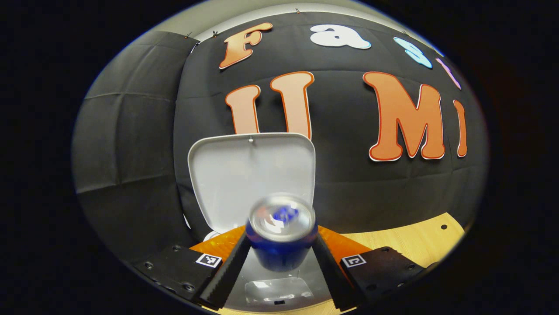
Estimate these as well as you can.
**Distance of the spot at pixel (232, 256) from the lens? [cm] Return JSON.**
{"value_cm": 7.5}

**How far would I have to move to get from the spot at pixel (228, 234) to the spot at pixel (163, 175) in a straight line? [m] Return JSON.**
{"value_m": 0.602}

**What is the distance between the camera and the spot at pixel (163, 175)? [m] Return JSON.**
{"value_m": 0.477}

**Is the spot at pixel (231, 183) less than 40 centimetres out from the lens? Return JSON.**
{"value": true}

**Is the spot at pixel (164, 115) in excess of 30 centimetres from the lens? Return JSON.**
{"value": true}

